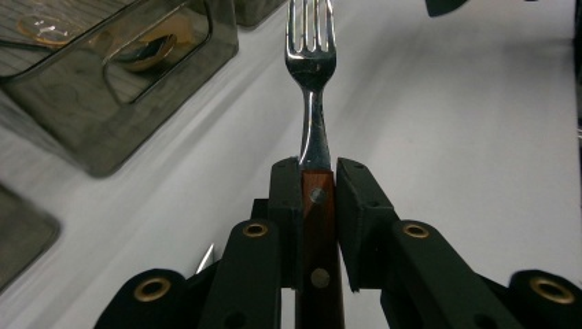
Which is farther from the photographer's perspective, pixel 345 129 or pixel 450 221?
pixel 345 129

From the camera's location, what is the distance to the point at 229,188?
178 millimetres

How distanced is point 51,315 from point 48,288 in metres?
0.014

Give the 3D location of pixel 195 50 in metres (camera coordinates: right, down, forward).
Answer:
(-0.064, -0.077, 0.199)

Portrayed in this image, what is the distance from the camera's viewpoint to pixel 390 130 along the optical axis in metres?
0.207

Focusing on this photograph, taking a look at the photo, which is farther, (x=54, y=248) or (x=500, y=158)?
(x=500, y=158)

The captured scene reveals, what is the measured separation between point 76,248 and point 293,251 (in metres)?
0.140

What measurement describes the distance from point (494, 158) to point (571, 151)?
0.184 ft

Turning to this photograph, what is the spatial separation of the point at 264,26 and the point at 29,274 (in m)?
0.241

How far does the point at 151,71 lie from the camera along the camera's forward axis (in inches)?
8.64

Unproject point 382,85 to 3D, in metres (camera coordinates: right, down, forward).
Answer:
(0.071, -0.062, 0.232)

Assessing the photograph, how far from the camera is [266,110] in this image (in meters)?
0.213

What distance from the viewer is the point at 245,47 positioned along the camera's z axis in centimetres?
25.0

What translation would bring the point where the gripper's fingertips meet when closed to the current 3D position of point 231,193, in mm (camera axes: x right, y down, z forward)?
(-45, 10, 63)

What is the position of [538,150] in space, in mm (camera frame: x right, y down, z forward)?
(170, -10, 203)

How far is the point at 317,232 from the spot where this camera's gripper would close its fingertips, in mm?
29

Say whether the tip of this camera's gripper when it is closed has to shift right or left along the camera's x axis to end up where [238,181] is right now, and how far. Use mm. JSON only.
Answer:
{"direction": "left", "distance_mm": 42}

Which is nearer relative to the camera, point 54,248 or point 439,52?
point 54,248

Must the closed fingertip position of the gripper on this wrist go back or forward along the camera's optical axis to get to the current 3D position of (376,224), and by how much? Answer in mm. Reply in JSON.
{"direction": "back", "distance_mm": 40}

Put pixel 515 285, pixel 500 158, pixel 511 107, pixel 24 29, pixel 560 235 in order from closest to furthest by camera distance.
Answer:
pixel 515 285, pixel 560 235, pixel 500 158, pixel 511 107, pixel 24 29

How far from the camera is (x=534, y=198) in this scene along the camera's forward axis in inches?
7.17

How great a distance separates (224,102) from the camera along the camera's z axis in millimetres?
216

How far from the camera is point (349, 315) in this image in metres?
0.143

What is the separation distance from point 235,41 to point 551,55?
274 mm

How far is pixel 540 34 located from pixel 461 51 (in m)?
0.087

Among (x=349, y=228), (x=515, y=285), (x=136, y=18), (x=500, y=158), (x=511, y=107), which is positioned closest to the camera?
(x=515, y=285)

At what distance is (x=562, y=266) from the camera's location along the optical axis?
0.525ft
